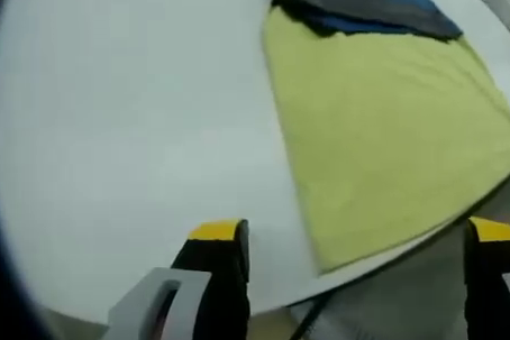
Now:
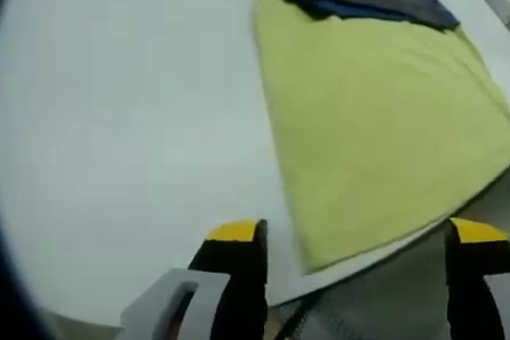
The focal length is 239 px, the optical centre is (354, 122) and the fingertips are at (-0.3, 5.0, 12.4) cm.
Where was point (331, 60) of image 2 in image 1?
[338, 75]
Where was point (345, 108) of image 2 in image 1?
[351, 120]
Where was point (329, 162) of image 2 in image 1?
[337, 170]
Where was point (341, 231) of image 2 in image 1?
[350, 235]
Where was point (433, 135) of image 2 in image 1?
[436, 143]
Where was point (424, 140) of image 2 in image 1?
[427, 148]
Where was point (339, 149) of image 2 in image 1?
[346, 158]
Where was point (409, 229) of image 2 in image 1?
[415, 232]
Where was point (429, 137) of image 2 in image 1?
[433, 145]
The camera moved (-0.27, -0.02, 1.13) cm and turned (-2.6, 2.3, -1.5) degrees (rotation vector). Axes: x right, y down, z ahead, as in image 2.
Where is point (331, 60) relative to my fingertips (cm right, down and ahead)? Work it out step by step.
Same point in image 1: (338, 75)
Lens distortion: small
Without the rotation = (338, 75) rotated by (2.6, -2.3, 1.5) degrees = (330, 63)
Disparity in y = 63 - 60 = 3 px, too small to triangulate
Estimated depth ≈ 20.0 cm
Right of the camera = (x - centre x) × depth / focal length = (331 - 354) × 20.0 / 239 = -1.9 cm
Down from the camera = (y - centre y) × depth / focal length = (60 - 122) × 20.0 / 239 = -5.2 cm
From the fingertips = (right, down, depth) - fingertips = (-1.9, -5.2, 20.0) - (-0.3, 5.0, 12.4) = (-1.6, -10.2, 7.6) cm
Between the fingers? no
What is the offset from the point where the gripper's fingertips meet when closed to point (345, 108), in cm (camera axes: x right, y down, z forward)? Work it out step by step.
Same point in image 1: (351, 120)
Lens distortion: small
Without the rotation = (351, 120) rotated by (2.6, -2.3, 1.5) degrees = (342, 109)
Disparity in x = 342 - 345 = -3 px, too small to triangulate
Estimated depth ≈ 18.2 cm
Right of the camera = (x - centre x) × depth / focal length = (345 - 354) × 18.2 / 239 = -0.7 cm
Down from the camera = (y - centre y) × depth / focal length = (108 - 122) × 18.2 / 239 = -1.1 cm
From the fingertips = (right, down, depth) - fingertips = (-0.7, -1.1, 18.2) - (-0.3, 5.0, 12.4) = (-0.4, -6.1, 5.8) cm
Between the fingers? no
